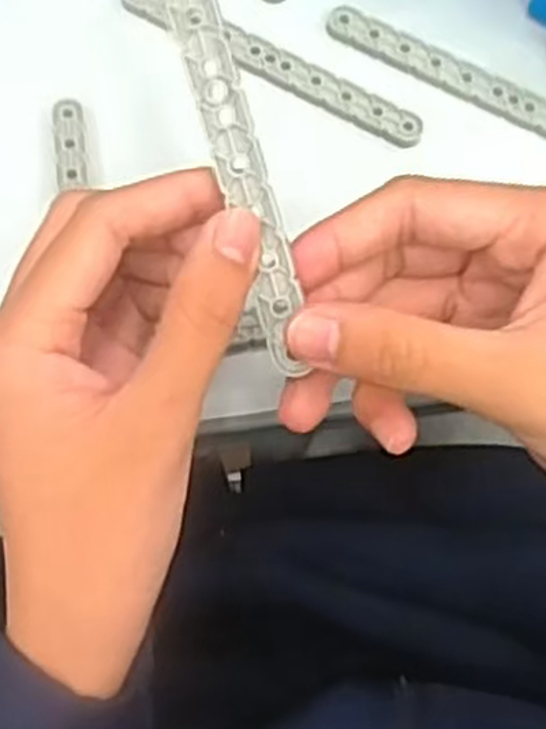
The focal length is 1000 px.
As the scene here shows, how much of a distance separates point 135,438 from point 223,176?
7.1 cm

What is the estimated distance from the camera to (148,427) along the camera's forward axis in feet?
0.785

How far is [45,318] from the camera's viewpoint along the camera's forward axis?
0.242 meters

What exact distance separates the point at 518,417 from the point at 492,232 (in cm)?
4.8

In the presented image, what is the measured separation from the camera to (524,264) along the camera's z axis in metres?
0.261

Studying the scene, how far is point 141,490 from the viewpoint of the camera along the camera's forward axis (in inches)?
9.44

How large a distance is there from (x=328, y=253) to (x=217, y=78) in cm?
5.3

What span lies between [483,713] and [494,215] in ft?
0.602

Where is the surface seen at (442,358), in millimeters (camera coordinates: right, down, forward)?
(41, -2, 247)

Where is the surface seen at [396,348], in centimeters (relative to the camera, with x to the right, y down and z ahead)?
(2.9, -0.4, 24.6)

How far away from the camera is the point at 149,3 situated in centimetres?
37.6

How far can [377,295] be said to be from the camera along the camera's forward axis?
291 mm

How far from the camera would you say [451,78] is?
0.378m

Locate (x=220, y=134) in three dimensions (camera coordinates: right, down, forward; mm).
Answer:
(-14, -59, 253)

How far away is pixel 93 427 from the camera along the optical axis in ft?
0.789

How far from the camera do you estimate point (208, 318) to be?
24.3cm
